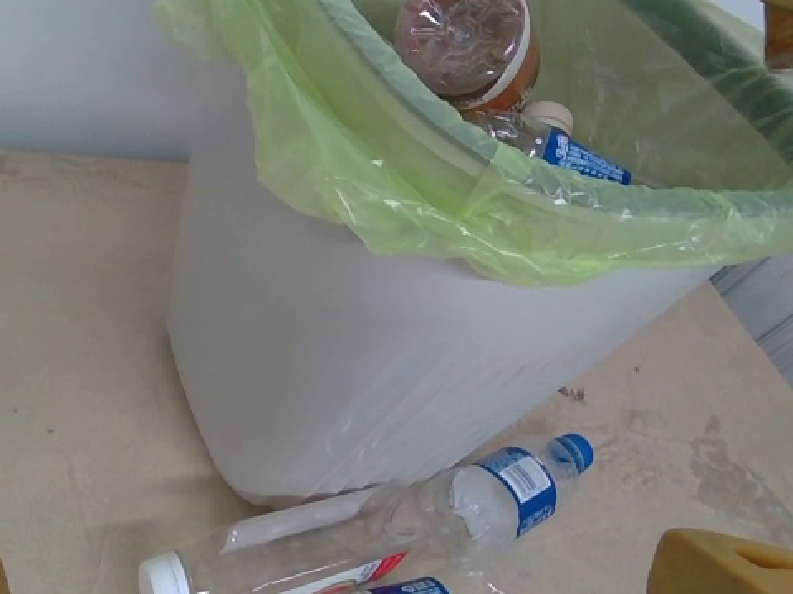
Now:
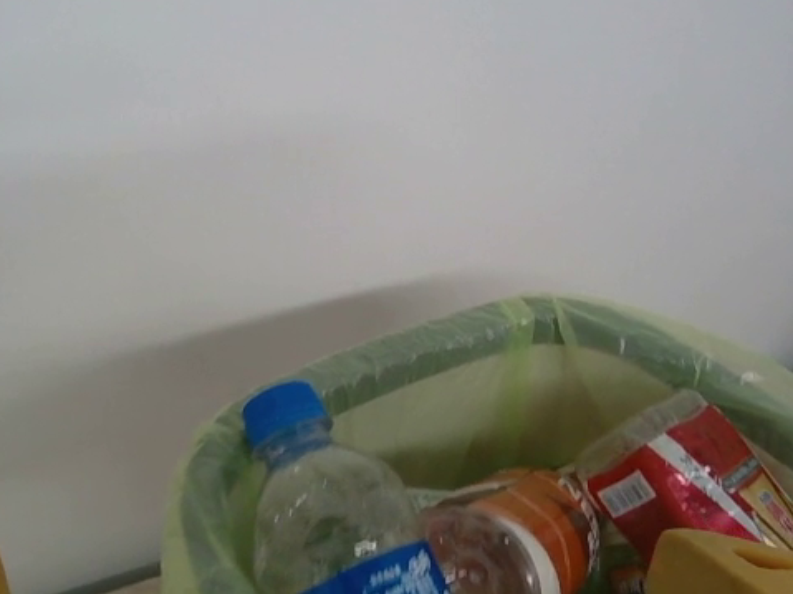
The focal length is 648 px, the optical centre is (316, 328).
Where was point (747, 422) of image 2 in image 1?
[669, 14]
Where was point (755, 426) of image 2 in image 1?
[674, 17]
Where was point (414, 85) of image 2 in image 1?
out of view
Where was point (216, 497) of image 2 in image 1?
out of view
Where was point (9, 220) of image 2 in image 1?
out of view
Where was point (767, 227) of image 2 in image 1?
hidden
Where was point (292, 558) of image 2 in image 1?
out of view
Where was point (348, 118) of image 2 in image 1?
out of view
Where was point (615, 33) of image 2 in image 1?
out of view
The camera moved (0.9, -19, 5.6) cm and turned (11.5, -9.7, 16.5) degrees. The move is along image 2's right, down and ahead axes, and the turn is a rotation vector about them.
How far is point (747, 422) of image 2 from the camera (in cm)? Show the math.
In image 1: (669, 14)
Lens distortion: small
Corrected for the turn = (669, 14) rotated by (-11.5, 9.7, -16.5) degrees = (693, 39)
Shift in y = 39 - 422 = -383 px
Pixels from centre = 39 - 328 = -289 px
Depth = (focal length * move down - pixels from centre * move ahead) / shift = (648 * (-19) - (-289) * 5.6) / (-383) = (-12312 - (-1618.4)) / (-383) = -10693.6 / (-383) = 27.9 cm
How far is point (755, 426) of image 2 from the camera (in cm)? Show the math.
In image 1: (674, 17)
Lens distortion: small
Corrected for the turn = (674, 17) rotated by (-11.5, 9.7, -16.5) degrees = (699, 39)
Shift in y = 39 - 426 = -387 px
Pixels from centre = 39 - 328 = -289 px
Depth = (focal length * move down - pixels from centre * move ahead) / shift = (648 * (-19) - (-289) * 5.6) / (-387) = (-12312 - (-1618.4)) / (-387) = -10693.6 / (-387) = 27.6 cm
